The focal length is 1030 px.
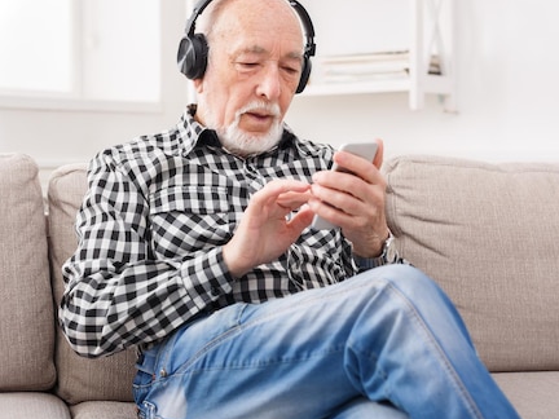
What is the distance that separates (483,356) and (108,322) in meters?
0.77

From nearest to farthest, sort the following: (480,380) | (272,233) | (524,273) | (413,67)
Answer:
(480,380)
(272,233)
(524,273)
(413,67)

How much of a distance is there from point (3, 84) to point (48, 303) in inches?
60.0

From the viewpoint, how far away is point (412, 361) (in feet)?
4.33

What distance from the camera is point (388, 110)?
3401 mm

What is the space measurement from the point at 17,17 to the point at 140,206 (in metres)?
1.72

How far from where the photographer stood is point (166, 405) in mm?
1591

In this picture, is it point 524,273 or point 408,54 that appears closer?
point 524,273

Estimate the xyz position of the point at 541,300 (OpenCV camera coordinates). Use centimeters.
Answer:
(51, 18, 202)

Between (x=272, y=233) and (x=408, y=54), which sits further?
(x=408, y=54)

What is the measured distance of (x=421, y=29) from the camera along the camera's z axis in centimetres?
310

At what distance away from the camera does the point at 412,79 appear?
3099 millimetres

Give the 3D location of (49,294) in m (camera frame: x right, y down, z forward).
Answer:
(-0.42, 0.15, 1.87)

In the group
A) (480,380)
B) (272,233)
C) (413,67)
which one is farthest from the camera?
(413,67)

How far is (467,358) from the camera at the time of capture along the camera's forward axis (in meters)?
1.32

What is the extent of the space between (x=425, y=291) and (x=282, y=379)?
0.77 feet

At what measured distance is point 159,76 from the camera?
11.2ft

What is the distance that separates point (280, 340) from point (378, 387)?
153 millimetres

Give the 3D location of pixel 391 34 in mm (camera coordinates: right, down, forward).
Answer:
(366, -573, 3372)

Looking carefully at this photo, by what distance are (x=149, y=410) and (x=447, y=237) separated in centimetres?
72

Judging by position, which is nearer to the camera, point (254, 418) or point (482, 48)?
point (254, 418)

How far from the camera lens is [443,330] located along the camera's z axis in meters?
1.34

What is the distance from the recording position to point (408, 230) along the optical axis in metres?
2.05
